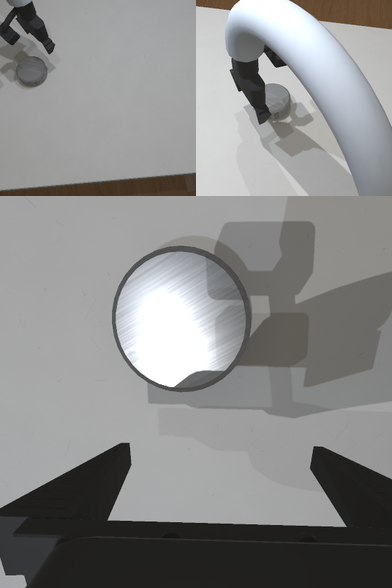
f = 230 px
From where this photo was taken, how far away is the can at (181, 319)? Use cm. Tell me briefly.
About 13.4 cm.
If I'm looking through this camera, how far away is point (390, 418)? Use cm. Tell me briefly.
Close to 18.1 cm.
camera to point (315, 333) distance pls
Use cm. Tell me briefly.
Around 16.6 cm.
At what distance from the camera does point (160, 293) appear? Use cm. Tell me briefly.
The camera is 13.1 cm from point (160, 293).
